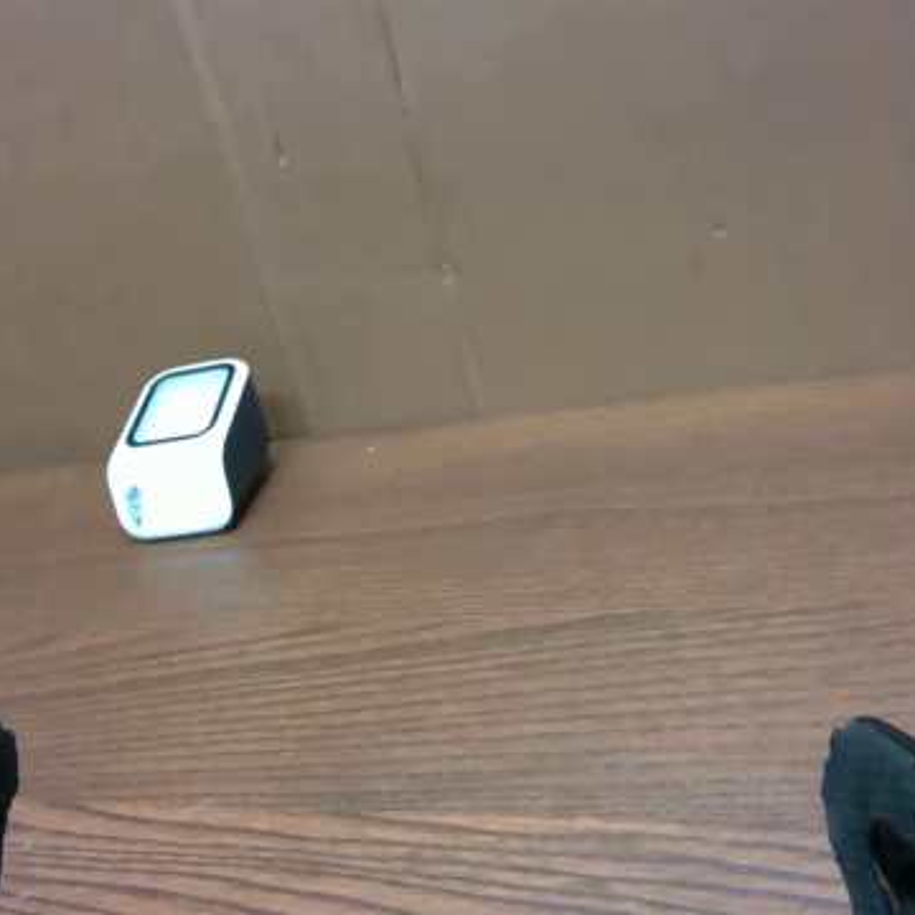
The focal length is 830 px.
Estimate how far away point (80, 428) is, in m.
0.779
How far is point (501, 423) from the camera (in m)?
0.640
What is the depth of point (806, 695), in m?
0.330
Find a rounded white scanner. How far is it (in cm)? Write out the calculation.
Pixel: (191, 448)
Opposite edges: (106, 465), (266, 436)
Apparent span = √((266 − 106)² + (465 − 436)²) = 163 px
Physical span ≈ 11.8 cm
Depth = focal length × physical span / apparent span = 830 × 11.8 / 163 = 60.1 cm
